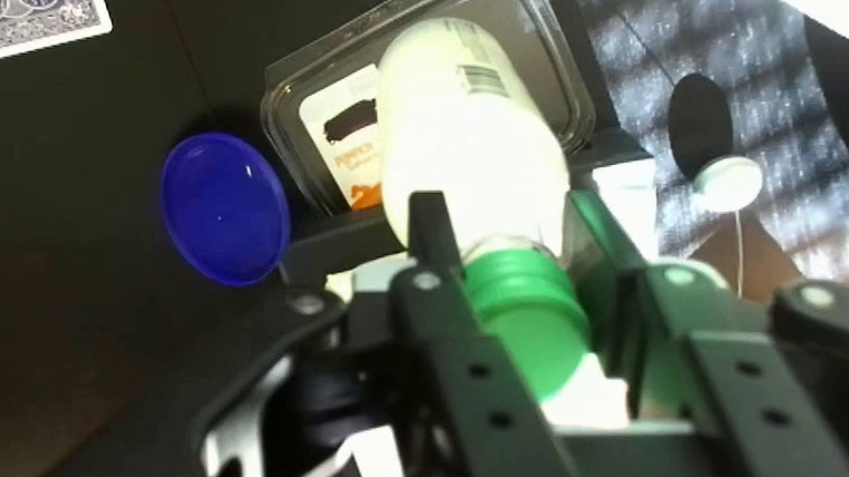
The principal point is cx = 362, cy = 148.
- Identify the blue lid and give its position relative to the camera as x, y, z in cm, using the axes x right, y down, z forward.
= [-8.2, 2.3, 47.2]
